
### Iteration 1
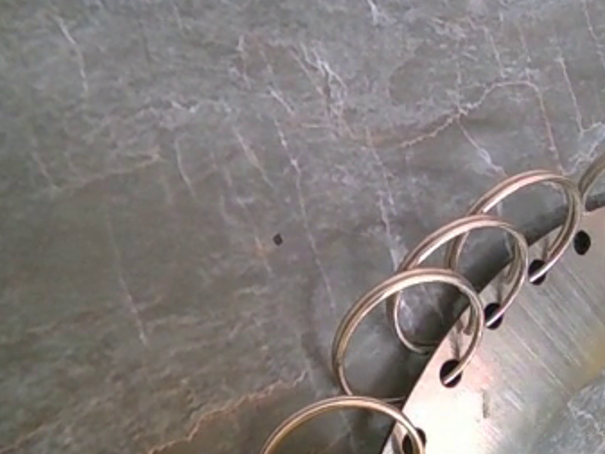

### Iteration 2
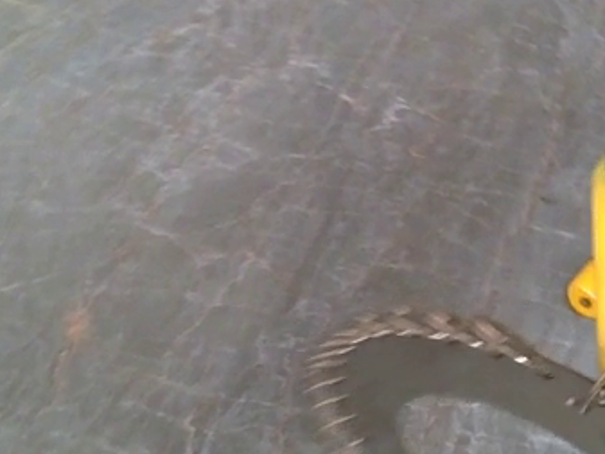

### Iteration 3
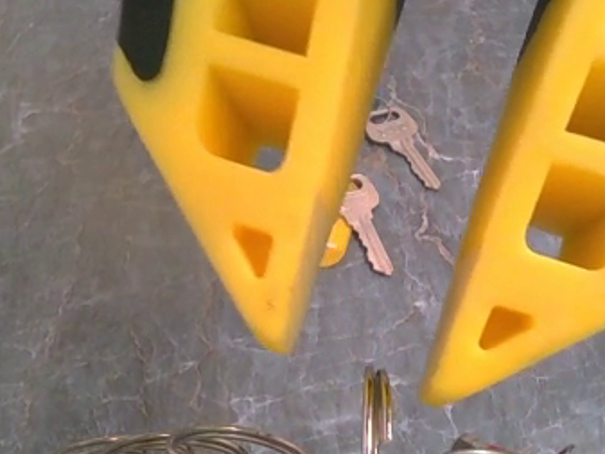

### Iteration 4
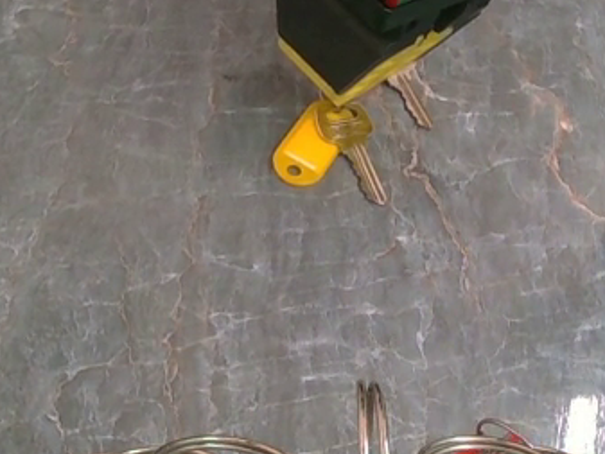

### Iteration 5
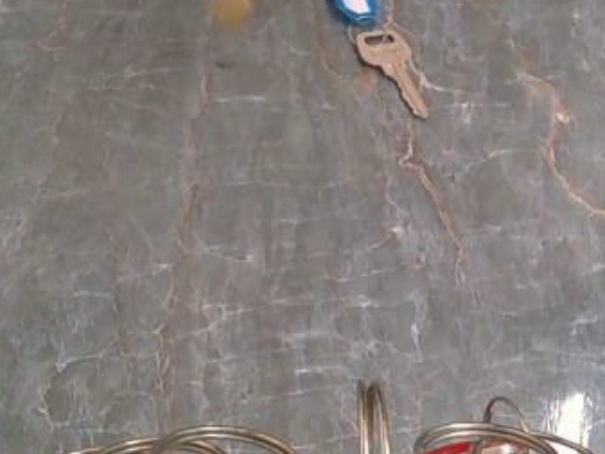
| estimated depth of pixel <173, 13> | 332 millimeters |
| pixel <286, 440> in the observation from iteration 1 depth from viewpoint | 94 millimeters |
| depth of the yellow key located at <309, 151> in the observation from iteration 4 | 289 millimeters |
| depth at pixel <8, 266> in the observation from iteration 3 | 289 millimeters |
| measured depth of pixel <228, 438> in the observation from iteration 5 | 224 millimeters |
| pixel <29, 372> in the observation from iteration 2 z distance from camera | 312 millimeters |
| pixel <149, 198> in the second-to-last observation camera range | 285 millimeters |
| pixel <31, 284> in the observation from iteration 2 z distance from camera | 341 millimeters |
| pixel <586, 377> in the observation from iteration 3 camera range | 254 millimeters |
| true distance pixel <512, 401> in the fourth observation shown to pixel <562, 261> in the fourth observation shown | 67 millimeters |
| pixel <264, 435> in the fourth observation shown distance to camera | 236 millimeters |
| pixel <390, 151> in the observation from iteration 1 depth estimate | 100 millimeters |
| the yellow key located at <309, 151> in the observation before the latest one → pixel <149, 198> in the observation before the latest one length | 66 millimeters |
